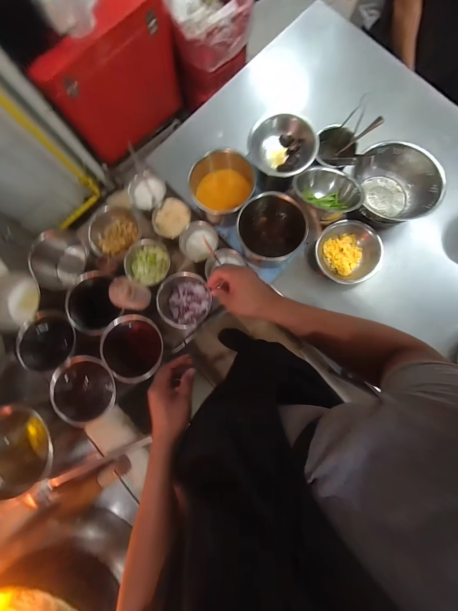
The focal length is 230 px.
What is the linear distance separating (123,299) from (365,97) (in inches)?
41.19

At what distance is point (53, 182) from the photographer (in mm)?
1353

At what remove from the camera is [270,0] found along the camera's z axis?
1.764 metres

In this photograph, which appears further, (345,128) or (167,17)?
(167,17)

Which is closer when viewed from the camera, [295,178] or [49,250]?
[295,178]

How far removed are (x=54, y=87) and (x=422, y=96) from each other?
1497 millimetres

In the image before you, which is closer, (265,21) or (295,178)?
(295,178)

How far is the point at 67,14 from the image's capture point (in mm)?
888

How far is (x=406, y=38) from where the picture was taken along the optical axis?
987mm

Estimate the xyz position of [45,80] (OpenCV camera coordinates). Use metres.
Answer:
(-0.820, -1.006, 1.031)

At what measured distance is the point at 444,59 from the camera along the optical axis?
106.6cm

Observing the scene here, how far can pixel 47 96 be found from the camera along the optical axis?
1060mm

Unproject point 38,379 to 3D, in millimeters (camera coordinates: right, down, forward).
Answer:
(-646, 251, 779)

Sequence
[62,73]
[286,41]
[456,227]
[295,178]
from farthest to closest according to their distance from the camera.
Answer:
[62,73], [286,41], [456,227], [295,178]

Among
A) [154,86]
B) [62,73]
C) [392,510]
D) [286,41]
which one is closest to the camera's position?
[392,510]

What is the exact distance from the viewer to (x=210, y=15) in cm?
110.8

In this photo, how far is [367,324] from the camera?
1.245ft

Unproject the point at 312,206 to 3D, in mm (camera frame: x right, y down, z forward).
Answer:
(196, -233, 541)

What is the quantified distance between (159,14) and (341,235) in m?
1.355

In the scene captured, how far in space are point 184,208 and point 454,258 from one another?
821 millimetres

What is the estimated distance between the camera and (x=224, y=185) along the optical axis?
68.4cm

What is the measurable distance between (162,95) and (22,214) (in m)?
1.095

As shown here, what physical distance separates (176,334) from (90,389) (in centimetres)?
28.6
